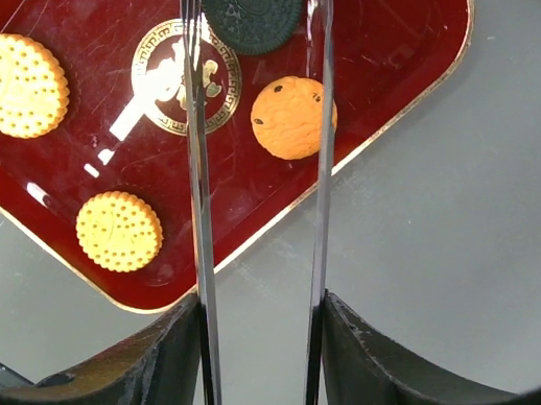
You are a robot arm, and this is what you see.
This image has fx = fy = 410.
1. Tell me the distance from the viewpoint to the orange cookie at 286,113. (in inches) Round it. Write numbers in words.
Eight inches
2. Is the orange cookie at 286,113's width bigger than 0.7 inches? (yes/no)
Yes
